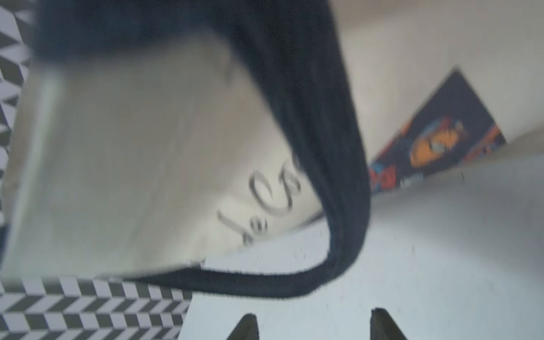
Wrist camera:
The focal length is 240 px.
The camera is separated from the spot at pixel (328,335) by 21 centimetres.
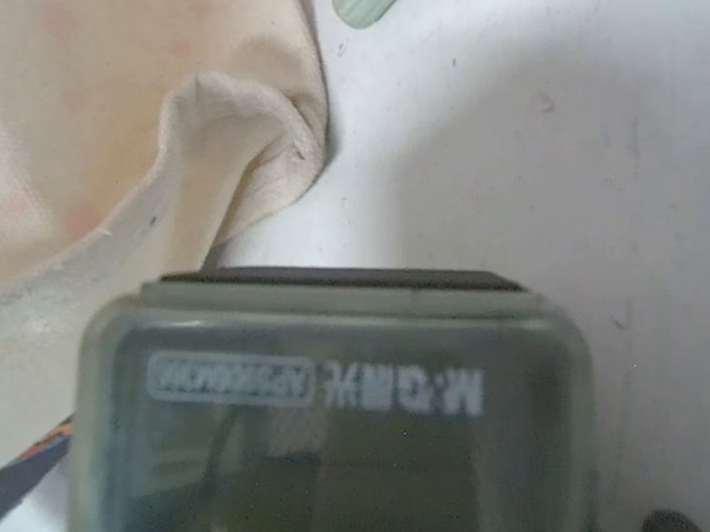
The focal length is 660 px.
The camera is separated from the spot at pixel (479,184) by 12 centimetres.
